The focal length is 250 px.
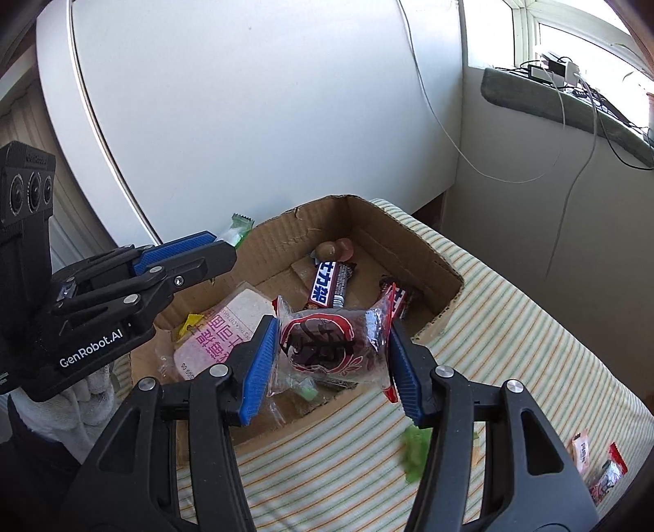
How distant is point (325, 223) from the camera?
27.4cm

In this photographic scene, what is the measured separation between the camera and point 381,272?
9.92 inches

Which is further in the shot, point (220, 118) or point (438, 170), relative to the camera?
point (438, 170)

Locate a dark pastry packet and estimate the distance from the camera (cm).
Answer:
(331, 344), 10.0 cm

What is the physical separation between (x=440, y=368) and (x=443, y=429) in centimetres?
2.7

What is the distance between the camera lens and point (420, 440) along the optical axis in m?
0.14

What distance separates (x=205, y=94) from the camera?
0.592 ft

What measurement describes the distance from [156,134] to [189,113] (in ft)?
0.12

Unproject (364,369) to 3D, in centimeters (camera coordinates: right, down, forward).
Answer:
(1.5, 4.5, 9.5)

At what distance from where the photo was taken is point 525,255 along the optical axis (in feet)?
1.52

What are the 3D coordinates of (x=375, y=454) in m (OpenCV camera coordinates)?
(0.034, 0.141, 0.139)

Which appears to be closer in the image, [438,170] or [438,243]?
[438,243]

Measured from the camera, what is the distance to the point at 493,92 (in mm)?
341

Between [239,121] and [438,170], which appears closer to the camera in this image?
[239,121]

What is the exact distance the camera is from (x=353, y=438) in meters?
0.15

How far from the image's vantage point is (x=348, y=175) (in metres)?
0.35

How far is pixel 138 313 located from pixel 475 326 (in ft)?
0.80

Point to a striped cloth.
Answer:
(511, 348)

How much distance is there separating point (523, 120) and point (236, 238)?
53.6 centimetres
